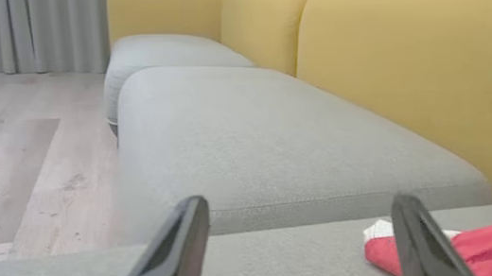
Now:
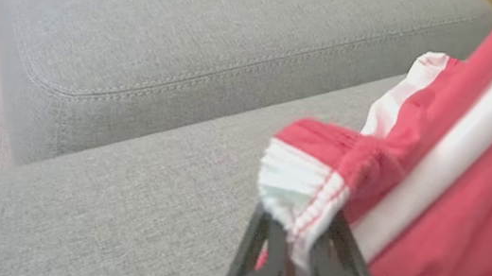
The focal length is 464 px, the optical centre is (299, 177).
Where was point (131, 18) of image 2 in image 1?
[224, 167]
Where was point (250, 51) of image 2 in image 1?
[299, 193]
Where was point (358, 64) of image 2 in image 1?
[374, 209]
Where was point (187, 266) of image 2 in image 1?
out of view
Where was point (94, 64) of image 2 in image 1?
[198, 193]
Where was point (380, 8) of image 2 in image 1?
[394, 173]
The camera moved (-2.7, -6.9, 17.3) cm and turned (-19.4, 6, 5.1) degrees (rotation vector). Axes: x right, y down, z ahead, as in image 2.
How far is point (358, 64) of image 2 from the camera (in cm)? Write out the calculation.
In image 1: (374, 209)
Lens distortion: small
Without the rotation = (374, 209) rotated by (19.4, -6, -5.1) degrees = (322, 44)
Disparity in x = 322 − 358 = -36 px
Pixels from centre = 322 − 299 = 23 px
Depth = (focal length × move right − pixels from centre × move ahead) / disparity = (464 × (-2.7) − 23 × 17.3) / (-36) = (-1252.8 − 397.9) / (-36) = -1650.7 / (-36) = 45.9 cm
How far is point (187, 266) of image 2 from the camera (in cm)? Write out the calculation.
In image 1: out of view, so can't triangulate
Depth by eye ≈ 17.8 cm
